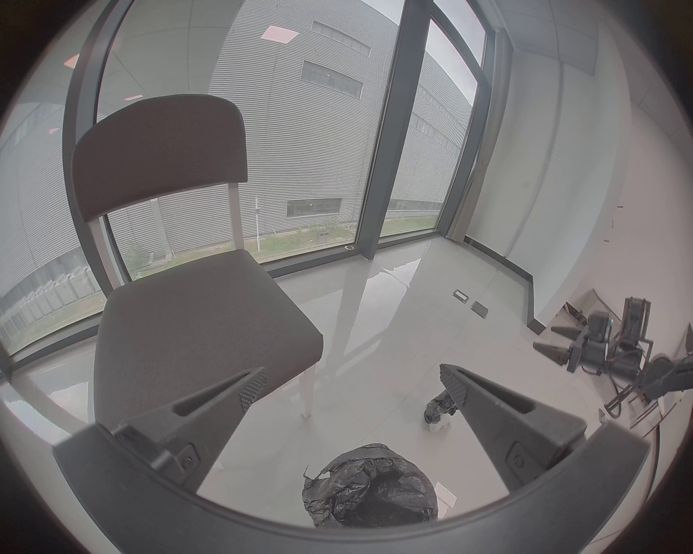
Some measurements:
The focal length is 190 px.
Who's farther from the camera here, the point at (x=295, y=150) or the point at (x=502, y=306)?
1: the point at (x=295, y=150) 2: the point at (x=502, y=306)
2
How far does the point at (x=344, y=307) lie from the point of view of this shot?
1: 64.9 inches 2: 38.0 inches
2
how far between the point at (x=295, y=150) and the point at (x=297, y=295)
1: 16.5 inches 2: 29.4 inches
2
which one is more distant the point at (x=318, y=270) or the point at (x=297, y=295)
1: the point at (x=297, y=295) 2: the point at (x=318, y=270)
2
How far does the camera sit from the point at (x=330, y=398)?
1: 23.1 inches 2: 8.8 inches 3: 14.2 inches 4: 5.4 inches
1
